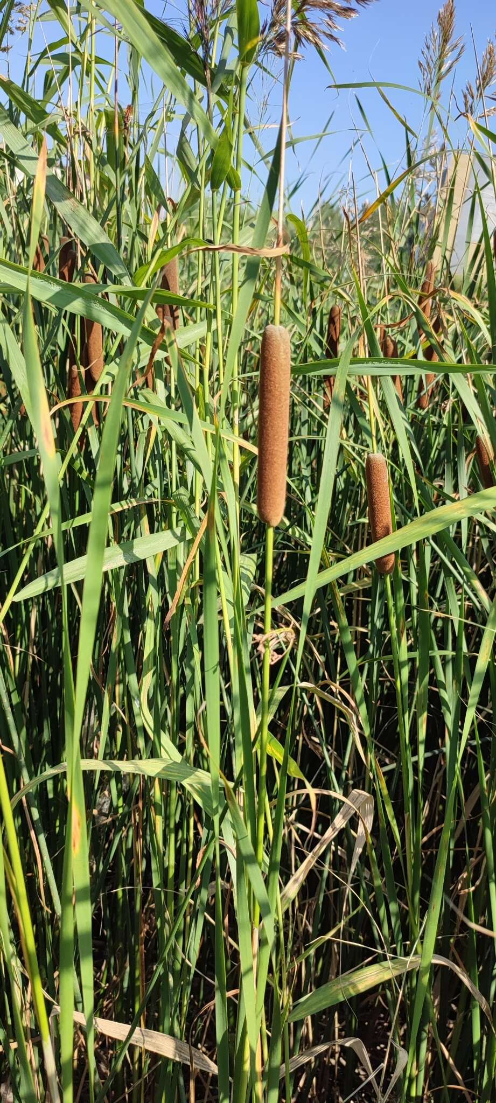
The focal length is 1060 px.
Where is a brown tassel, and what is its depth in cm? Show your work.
Pixel: (272, 423)
Opposite edges: (270, 524), (277, 326)
Apparent span = sqrt((277 - 270)^2 + (524 - 326)^2) = 198 px
True span ≈ 15.6 cm
Depth = focal length * true span / apparent span = 1060 * 15.6 / 198 = 83.5 cm
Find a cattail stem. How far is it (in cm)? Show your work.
Pixel: (264, 694)
Opposite edges: (260, 866), (270, 525)
Apparent span = sqrt((270 - 260)^2 + (866 - 525)^2) = 341 px
True span ≈ 28.8 cm
Depth = focal length * true span / apparent span = 1060 * 28.8 / 341 = 89.5 cm
